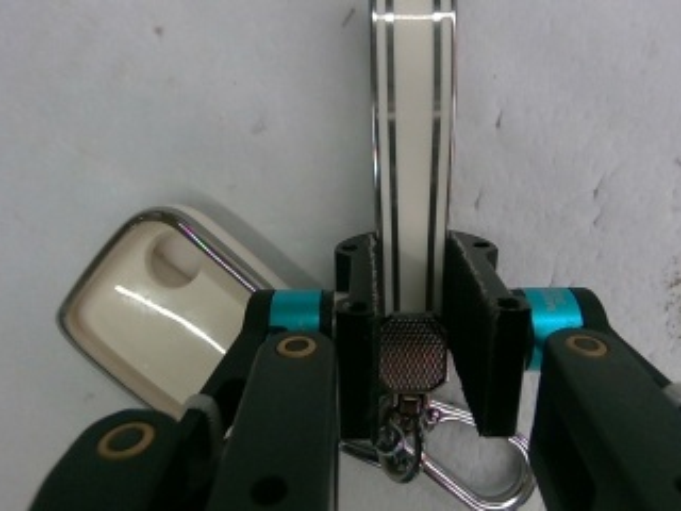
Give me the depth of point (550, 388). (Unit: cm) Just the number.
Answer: 6.4
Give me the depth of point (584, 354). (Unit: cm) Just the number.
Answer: 6.2
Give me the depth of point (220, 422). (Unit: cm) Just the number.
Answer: 6.4
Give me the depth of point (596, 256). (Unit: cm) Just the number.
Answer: 10.8
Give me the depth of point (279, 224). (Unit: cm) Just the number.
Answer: 11.2
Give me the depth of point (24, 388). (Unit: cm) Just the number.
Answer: 11.9
